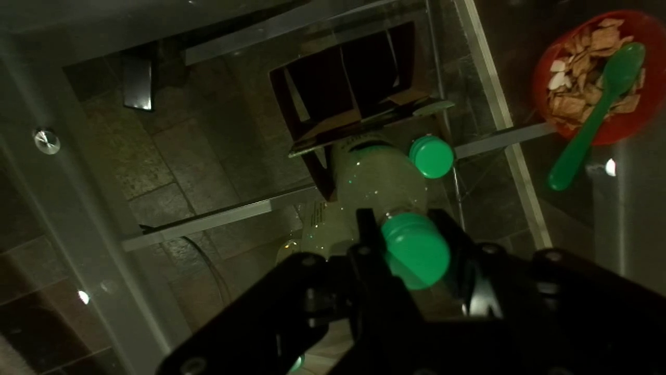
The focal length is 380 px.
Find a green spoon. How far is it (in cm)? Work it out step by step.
Location: (594, 119)
Endpoints: (559, 191), (637, 42)
Apparent size = √((637 - 559)² + (191 - 42)²) = 168 px
Real size ≈ 15.6 cm
Distance = focal length × real size / apparent size = 380 × 15.6 / 168 = 35.3 cm
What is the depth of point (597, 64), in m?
0.38
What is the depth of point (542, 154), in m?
0.45
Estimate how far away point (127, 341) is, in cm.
48.7
